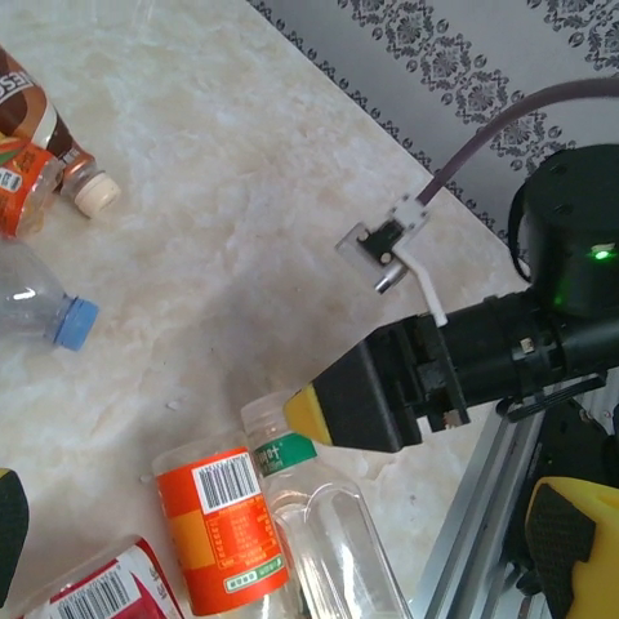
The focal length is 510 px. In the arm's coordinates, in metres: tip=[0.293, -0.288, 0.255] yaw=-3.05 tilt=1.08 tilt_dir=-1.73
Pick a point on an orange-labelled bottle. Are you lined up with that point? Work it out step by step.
Orange-labelled bottle: at (223, 529)
Where the gripper would land if lowered straight down: (109, 576)
Gap right in the image ≈ 0.055 m
Gap up in the image ≈ 0.025 m
Image right, in the arm's axes = (cos(yaw), sin(yaw)) = (cos(-3.05), sin(-3.05)) = (-0.996, -0.091)
Image up, in the arm's axes = (-sin(yaw), cos(yaw)) = (0.091, -0.996)
Move = gap right × image right + gap up × image up = 0.055 × (-0.996, -0.091) + 0.025 × (0.091, -0.996) = (-0.053, -0.030) m
Goal = tip + move = (0.293, -0.288) + (-0.053, -0.030) = (0.240, -0.318) m
Distance to move = √((-0.053)² + (-0.030)²) = 0.061 m
Lined up (within 0.02 m)? 0.061 ≥ 0.02, so no
